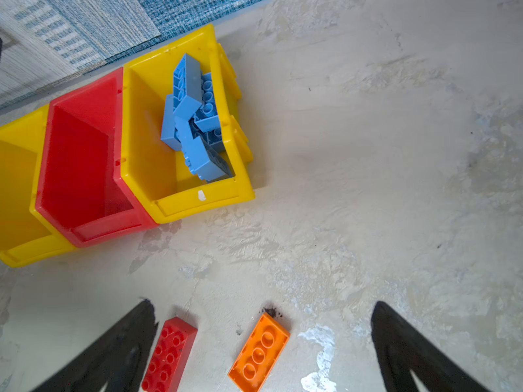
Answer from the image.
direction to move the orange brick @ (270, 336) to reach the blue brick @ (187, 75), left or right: left
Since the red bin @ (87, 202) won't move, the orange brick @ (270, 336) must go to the left in the image to meet it.
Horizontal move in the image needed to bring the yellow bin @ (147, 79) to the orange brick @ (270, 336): right.
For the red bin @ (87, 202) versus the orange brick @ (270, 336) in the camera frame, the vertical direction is up.
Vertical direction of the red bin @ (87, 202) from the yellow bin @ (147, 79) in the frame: down
